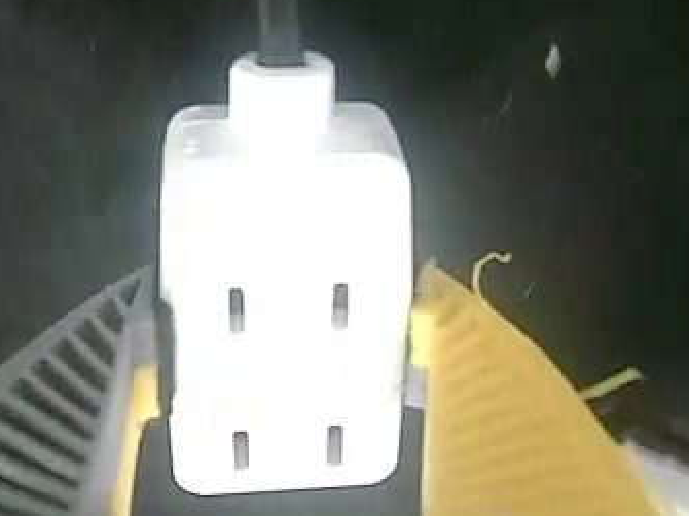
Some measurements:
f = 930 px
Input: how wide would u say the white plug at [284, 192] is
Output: Approx. 3.1cm
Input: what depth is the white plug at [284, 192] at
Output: Approx. 11.1cm
